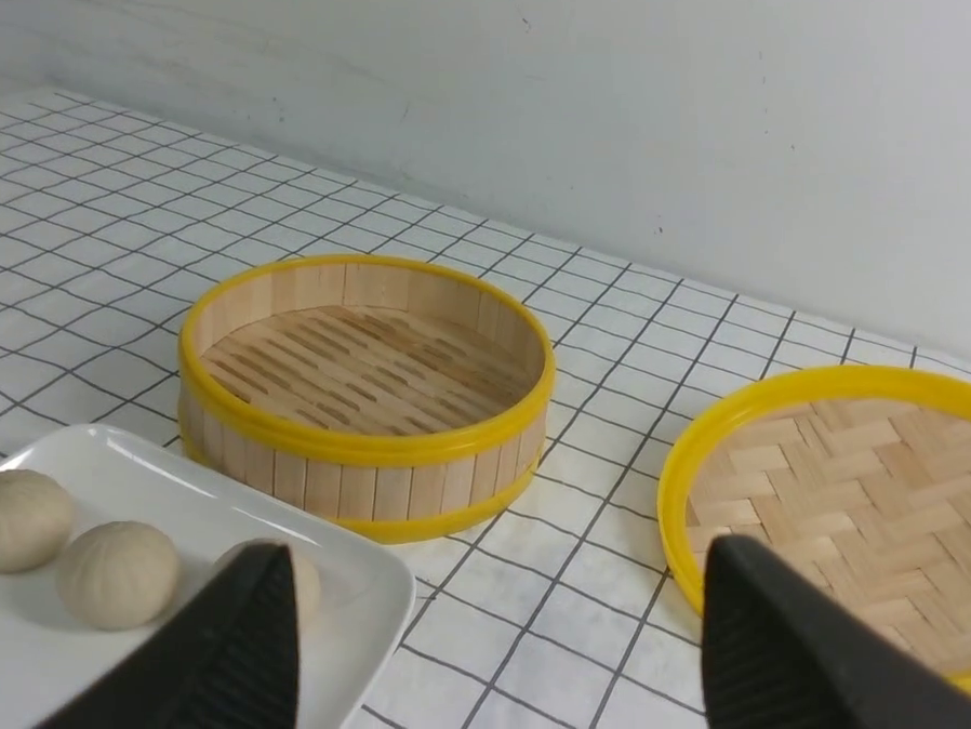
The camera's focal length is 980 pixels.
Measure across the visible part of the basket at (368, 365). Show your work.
Physical size: about 20.3 cm
Opposite edges: (180, 365), (544, 425)
Size in pixels = sqrt((544 - 180)^2 + (425 - 365)^2) = 369 px
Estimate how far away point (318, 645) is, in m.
0.45
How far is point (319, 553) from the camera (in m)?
0.49
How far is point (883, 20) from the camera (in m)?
0.69
